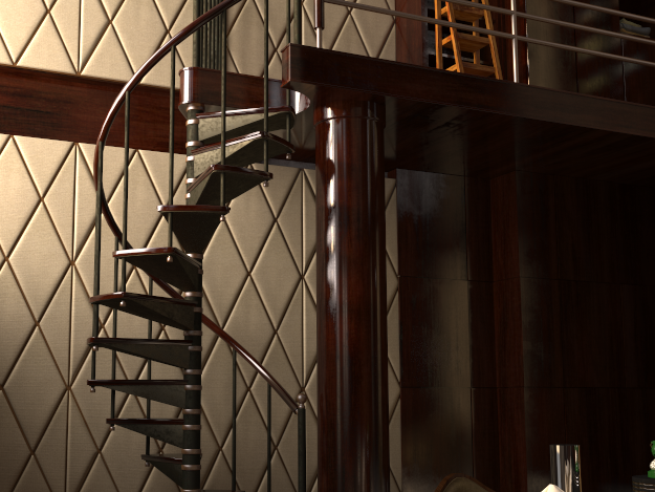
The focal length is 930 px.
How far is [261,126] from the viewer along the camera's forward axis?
4151 mm

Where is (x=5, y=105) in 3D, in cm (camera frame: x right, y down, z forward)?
(-154, -67, 441)

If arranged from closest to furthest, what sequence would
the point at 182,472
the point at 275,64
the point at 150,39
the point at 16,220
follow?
1. the point at 182,472
2. the point at 16,220
3. the point at 150,39
4. the point at 275,64

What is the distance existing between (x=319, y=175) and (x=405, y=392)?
153cm

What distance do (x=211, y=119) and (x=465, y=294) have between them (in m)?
1.98

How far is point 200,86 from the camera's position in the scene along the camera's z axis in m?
4.10

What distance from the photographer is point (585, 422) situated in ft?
17.3

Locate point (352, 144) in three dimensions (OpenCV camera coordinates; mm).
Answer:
(108, -440, 4053)

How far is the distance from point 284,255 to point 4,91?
5.26 ft

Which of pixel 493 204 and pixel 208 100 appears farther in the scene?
pixel 493 204

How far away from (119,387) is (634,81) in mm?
3539

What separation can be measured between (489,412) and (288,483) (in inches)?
51.2

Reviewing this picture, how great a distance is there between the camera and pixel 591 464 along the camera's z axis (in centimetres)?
526

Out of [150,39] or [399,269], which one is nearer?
[150,39]

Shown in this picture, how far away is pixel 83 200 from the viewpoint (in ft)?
14.5

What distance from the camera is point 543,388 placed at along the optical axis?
5.19 meters

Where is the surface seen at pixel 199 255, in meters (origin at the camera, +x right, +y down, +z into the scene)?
(-0.56, 0.04, 4.02)

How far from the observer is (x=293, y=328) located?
15.8 ft

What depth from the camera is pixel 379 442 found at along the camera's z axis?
3.89 m

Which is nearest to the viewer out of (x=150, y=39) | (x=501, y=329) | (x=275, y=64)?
(x=150, y=39)

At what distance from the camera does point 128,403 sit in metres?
4.36

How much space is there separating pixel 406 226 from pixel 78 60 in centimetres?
197

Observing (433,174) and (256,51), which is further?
(433,174)
